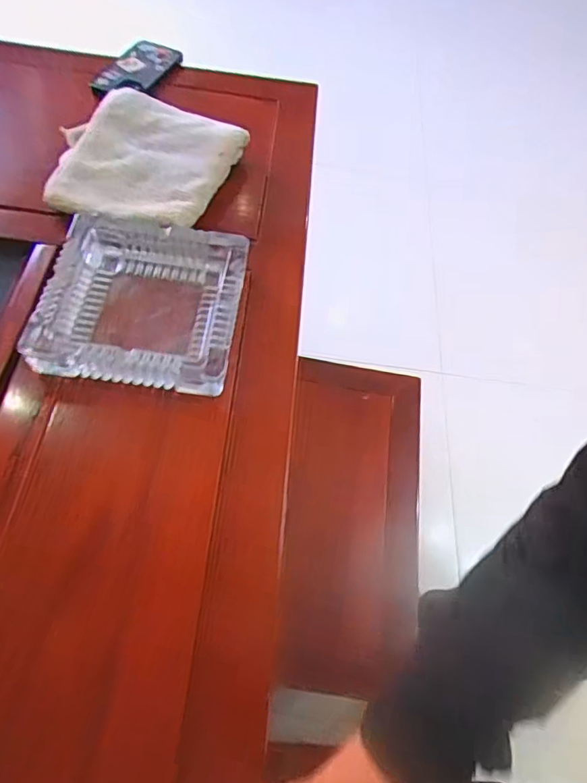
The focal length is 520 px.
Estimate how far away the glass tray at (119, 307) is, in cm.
51.5
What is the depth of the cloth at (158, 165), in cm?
62.4
